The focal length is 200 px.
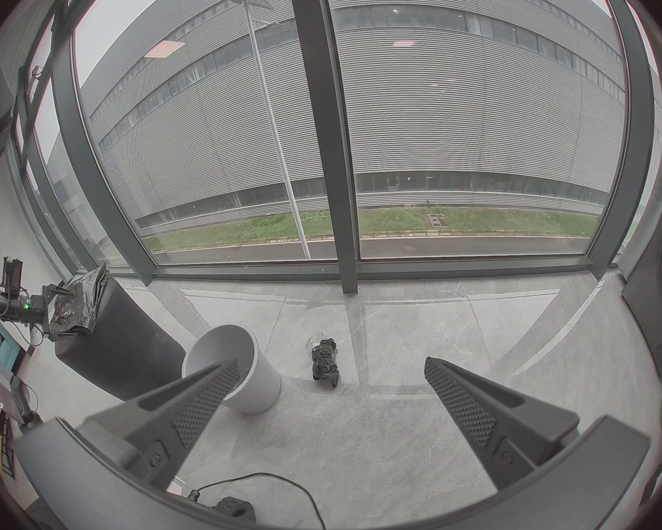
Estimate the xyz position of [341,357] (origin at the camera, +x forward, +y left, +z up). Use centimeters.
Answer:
(64.8, -3.7, -31.8)

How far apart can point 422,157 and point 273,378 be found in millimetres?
844

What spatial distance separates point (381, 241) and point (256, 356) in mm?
652

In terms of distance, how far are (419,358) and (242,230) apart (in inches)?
35.78

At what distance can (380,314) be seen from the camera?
75.7 centimetres

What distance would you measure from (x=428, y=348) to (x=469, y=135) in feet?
2.37

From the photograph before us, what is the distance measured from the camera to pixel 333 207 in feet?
2.03

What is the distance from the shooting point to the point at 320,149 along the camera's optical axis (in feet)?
1.66

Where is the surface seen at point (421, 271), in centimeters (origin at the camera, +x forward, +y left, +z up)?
(82.5, -39.7, -3.1)

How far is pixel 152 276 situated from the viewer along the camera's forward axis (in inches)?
44.97

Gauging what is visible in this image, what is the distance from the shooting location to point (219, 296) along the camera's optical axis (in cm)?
95.1

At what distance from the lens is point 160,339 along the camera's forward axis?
521mm

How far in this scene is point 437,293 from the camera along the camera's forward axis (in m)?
0.78

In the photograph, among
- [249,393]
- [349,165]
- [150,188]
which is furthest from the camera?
[150,188]

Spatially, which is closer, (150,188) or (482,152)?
(482,152)

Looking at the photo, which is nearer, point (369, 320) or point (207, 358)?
point (207, 358)

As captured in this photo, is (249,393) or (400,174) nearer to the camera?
(249,393)

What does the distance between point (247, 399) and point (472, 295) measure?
0.90 meters

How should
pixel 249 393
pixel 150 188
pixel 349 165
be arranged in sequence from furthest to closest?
pixel 150 188
pixel 349 165
pixel 249 393

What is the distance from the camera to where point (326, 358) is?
59.1cm

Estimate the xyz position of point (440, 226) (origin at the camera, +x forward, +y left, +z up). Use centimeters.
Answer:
(75.4, -45.4, 15.9)

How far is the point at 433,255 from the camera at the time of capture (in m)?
0.86

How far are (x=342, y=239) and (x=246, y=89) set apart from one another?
2.038ft
